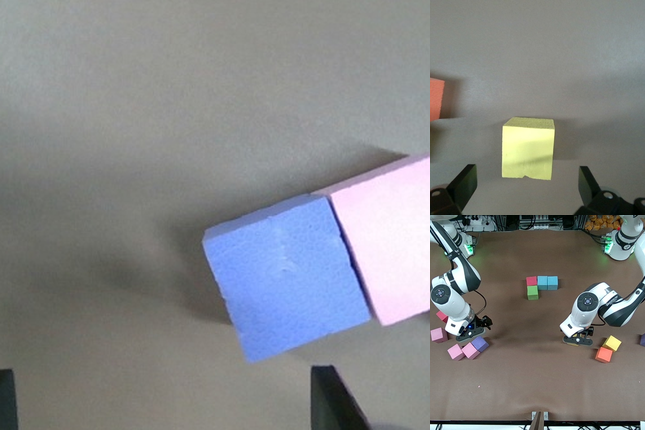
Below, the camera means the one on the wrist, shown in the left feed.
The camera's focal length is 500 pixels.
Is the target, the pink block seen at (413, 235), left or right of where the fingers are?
right
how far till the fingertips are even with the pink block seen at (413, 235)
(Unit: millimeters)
53 millimeters
